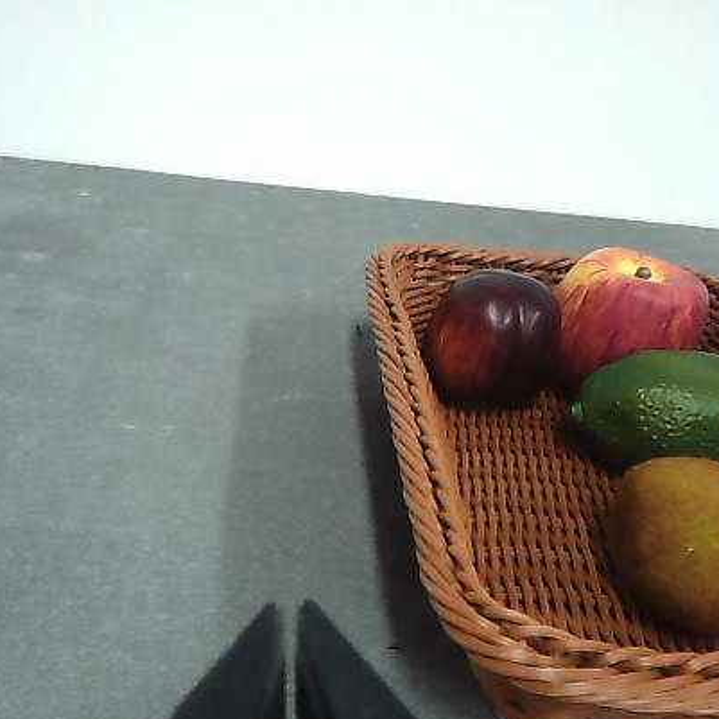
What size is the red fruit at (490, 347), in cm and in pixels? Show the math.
True span: about 6.2 cm
Opposite edges: (490, 269), (490, 402)
Span in the image = 402 - 269 = 133 px
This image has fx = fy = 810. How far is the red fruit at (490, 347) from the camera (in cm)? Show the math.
Depth = focal length * true span / span in the image = 810 * 6.2 / 133 = 37.8 cm
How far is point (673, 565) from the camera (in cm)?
26.0
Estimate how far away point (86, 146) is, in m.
0.679
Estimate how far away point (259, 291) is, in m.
0.512
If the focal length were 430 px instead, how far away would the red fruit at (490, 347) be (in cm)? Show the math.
Depth = focal length * true span / span in the image = 430 * 6.2 / 133 = 20.0 cm
